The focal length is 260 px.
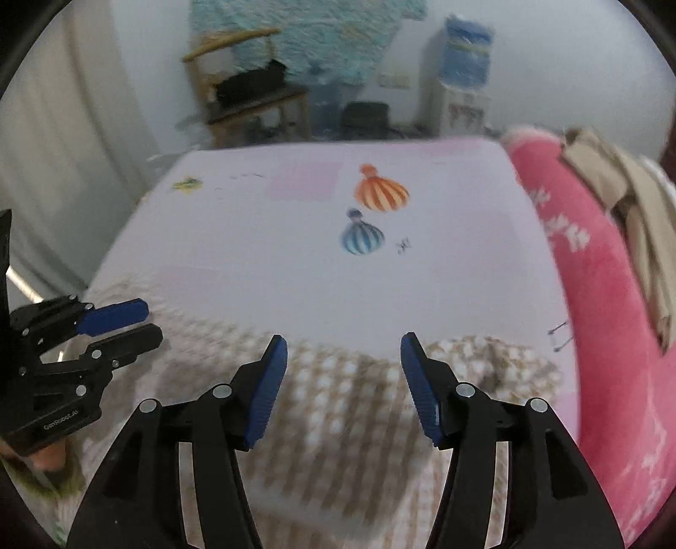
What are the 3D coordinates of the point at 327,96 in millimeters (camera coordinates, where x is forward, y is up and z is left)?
(1244, 1070, 114)

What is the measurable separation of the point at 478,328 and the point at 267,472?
16.6 centimetres

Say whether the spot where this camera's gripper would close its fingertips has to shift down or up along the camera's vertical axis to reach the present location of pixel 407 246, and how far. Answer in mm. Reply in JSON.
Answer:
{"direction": "up", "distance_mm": 65}

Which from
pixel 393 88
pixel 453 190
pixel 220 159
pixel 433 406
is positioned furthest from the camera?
pixel 393 88

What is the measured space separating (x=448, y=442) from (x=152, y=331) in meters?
0.199

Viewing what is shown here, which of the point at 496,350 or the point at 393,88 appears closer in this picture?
the point at 496,350

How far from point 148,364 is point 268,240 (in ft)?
0.510

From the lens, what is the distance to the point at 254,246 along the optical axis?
0.231 m

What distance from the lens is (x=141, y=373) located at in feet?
0.467

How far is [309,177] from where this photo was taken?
12.15 inches

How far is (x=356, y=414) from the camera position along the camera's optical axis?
0.132 metres

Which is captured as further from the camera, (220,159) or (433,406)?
(220,159)

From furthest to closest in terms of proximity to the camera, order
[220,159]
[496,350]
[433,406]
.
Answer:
1. [220,159]
2. [496,350]
3. [433,406]

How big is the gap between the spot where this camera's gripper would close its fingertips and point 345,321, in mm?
52

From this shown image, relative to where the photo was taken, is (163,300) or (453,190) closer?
(163,300)

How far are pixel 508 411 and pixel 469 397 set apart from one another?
0.054 ft

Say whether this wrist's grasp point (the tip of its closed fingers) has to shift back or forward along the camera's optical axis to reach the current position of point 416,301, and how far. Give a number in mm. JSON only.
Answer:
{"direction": "forward", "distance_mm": 57}

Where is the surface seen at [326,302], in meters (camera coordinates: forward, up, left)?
(0.190, -0.016, 0.015)

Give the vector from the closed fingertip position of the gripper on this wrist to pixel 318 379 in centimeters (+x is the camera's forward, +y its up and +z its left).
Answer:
(1.4, -2.1, 1.7)

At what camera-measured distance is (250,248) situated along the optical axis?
23.0cm

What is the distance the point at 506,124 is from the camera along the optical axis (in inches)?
42.87

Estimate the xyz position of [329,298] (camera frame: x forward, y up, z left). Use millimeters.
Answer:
(192, -14, 13)

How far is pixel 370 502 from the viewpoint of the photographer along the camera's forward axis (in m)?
0.102

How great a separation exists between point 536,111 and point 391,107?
897 mm

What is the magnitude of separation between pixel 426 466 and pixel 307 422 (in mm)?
72

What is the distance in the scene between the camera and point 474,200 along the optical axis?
0.820ft

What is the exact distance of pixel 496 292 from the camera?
7.31 inches
